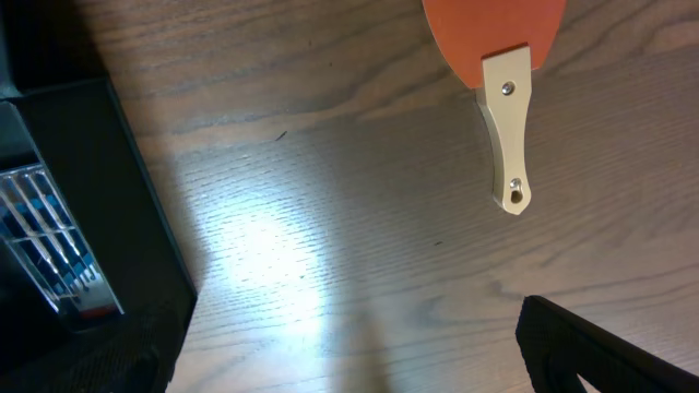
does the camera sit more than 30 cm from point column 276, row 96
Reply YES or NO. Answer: NO
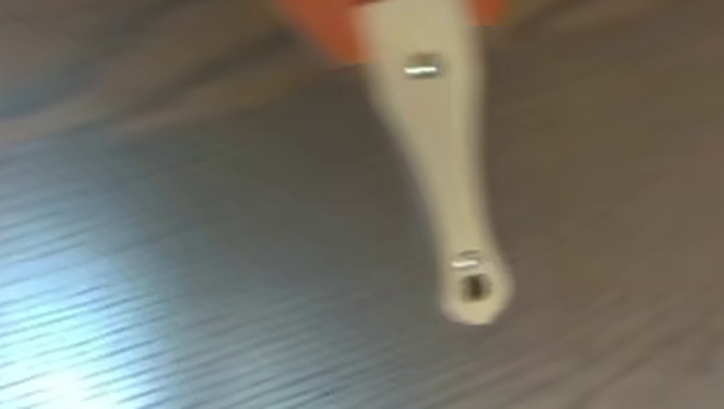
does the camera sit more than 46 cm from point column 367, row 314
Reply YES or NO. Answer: NO
